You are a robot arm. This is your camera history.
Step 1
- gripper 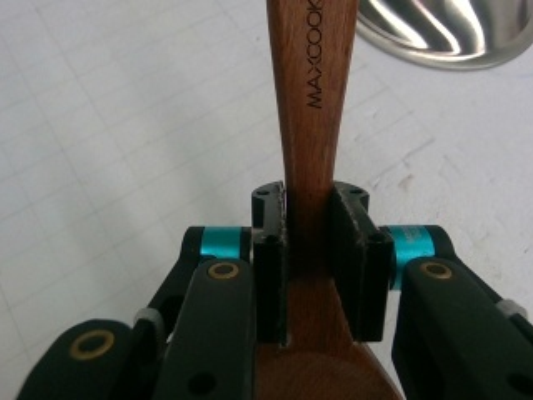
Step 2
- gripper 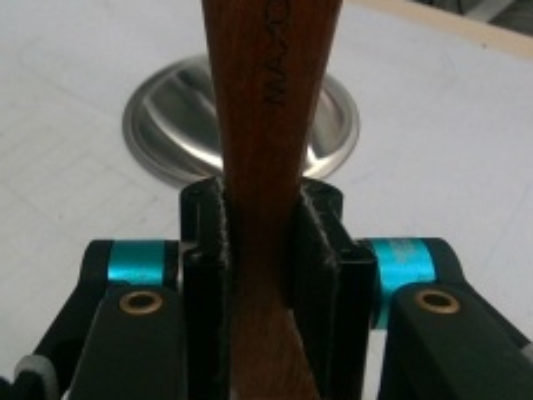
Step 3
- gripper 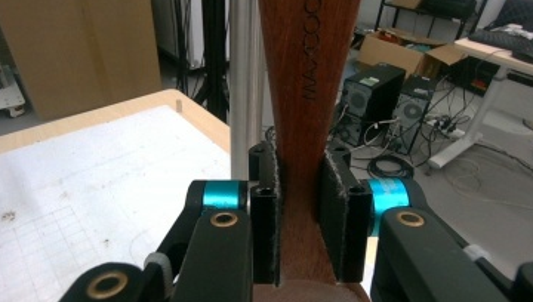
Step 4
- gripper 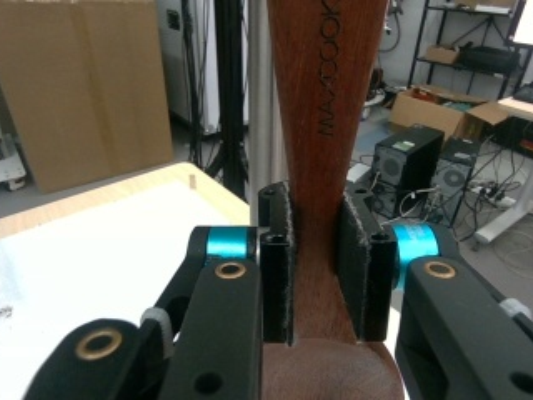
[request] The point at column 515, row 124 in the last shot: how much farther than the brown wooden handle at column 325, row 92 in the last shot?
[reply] 236.8 centimeters
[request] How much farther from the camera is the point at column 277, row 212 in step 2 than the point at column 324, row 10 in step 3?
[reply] 2.3 centimeters
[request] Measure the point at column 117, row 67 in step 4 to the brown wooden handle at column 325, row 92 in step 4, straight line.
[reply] 202.0 centimeters
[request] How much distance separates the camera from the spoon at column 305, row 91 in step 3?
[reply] 7.8 centimeters
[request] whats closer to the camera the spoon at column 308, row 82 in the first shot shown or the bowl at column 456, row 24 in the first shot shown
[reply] the spoon
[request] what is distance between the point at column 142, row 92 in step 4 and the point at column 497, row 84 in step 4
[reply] 245.4 centimeters
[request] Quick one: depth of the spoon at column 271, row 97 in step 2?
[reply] 7.7 centimeters
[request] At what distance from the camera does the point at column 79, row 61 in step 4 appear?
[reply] 172.6 centimeters
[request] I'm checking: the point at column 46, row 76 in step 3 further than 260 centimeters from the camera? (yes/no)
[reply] no
